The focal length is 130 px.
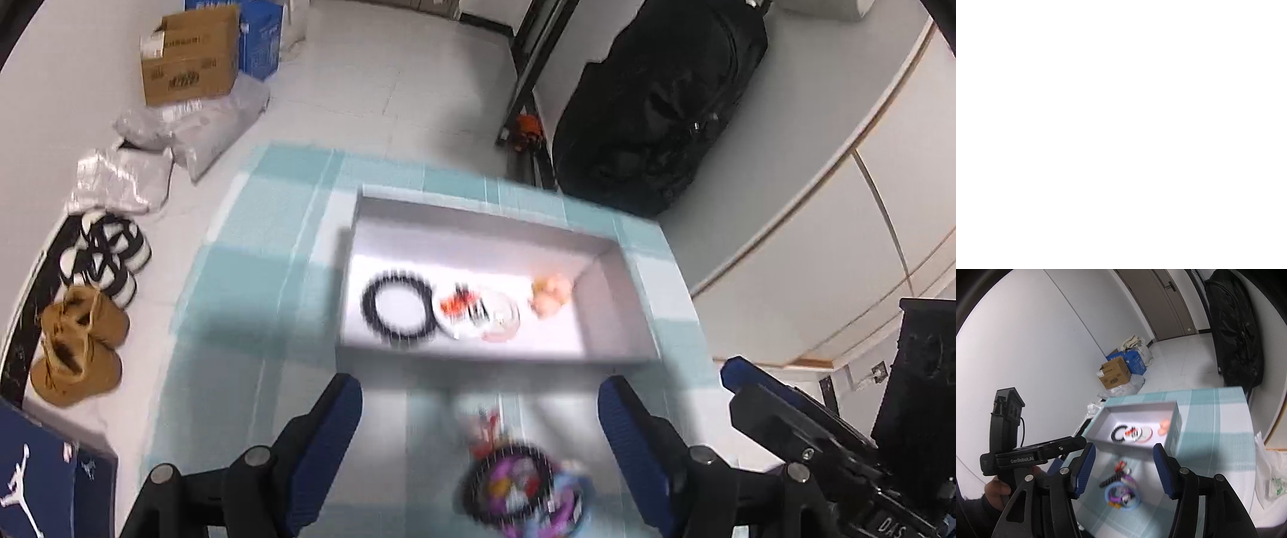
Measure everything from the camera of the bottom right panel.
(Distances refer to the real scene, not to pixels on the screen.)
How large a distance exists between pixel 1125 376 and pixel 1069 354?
0.572 m

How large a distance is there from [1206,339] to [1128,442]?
80.79 inches

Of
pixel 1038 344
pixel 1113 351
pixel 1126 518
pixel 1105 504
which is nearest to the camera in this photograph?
pixel 1126 518

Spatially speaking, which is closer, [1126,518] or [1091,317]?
[1126,518]

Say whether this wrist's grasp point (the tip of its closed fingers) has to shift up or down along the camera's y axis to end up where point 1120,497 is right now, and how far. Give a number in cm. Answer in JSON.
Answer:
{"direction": "down", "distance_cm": 10.3}

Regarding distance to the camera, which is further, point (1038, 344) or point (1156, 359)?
point (1156, 359)

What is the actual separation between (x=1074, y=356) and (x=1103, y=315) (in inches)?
31.19

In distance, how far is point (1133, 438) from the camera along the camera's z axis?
272mm

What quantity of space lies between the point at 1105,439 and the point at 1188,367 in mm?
1187

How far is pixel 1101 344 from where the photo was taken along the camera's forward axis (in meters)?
1.309

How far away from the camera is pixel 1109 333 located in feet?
4.548

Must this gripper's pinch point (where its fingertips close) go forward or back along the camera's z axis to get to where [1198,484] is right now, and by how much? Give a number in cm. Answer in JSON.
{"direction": "back", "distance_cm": 7.2}

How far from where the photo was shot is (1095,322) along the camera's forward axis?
119.9cm

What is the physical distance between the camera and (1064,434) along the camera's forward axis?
1027 millimetres

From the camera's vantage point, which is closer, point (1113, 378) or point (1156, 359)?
point (1113, 378)

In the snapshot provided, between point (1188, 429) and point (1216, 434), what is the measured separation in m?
0.059

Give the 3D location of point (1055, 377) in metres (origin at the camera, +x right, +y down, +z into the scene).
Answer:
(-0.585, -0.292, 0.939)

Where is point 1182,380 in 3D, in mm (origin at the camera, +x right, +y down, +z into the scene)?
(514, -279, 1029)

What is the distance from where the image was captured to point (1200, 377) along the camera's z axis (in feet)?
3.083

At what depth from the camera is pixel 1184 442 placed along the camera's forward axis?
215 mm

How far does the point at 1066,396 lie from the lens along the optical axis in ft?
3.378

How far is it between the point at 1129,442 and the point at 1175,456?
107mm

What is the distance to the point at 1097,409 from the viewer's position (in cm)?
114.9

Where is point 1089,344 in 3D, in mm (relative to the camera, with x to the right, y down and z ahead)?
(-371, -720, 1182)

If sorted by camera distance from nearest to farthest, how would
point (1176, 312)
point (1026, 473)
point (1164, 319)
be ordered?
1. point (1026, 473)
2. point (1176, 312)
3. point (1164, 319)

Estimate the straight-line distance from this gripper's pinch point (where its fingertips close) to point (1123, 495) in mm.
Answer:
109

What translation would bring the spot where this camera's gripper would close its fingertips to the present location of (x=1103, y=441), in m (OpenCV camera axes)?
(-0.042, 0.019, 0.105)
